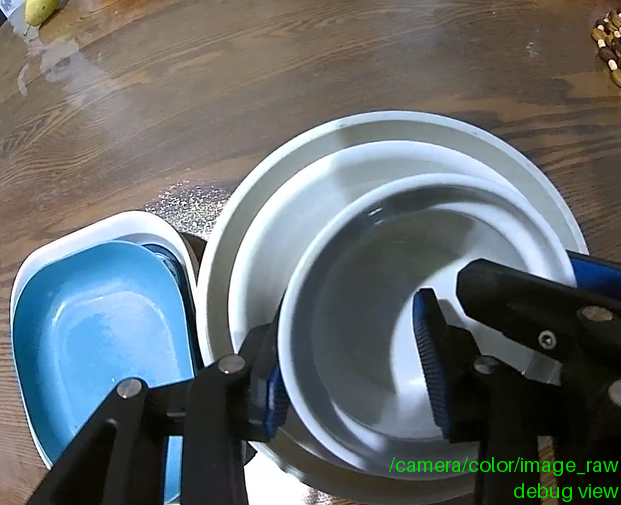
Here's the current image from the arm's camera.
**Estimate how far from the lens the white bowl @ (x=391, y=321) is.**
111 millimetres or so.

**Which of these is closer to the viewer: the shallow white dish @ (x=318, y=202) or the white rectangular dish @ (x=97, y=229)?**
The closer one is the shallow white dish.

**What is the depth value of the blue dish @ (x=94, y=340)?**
169 millimetres or so.

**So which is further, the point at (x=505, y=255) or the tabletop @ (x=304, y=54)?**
The tabletop @ (x=304, y=54).

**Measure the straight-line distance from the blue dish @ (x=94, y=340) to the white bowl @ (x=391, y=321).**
Best guess: 164 millimetres.

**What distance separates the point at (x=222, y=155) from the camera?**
Somewhere near 198 millimetres.

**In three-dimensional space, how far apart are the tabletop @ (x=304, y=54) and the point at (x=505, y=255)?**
About 189 millimetres.

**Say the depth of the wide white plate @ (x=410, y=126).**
About 123 millimetres from the camera.

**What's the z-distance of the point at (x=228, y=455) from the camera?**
56 millimetres or so.

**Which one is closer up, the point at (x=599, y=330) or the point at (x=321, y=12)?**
The point at (x=599, y=330), by the look of it.

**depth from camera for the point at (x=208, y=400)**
The depth is 70 millimetres.

